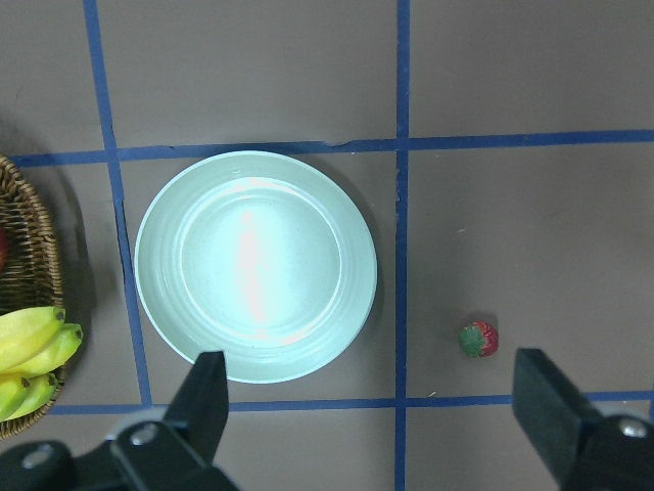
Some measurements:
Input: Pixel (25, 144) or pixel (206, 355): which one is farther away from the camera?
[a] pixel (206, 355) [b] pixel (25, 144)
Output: b
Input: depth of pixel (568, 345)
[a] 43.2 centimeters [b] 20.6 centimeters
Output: a
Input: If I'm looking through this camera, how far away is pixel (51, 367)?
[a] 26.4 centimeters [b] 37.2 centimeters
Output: b
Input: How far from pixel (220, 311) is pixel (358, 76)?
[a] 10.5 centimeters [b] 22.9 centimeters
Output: b
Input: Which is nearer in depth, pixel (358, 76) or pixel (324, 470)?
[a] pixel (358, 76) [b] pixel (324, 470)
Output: a
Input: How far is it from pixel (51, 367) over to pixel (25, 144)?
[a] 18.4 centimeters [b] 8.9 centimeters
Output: a
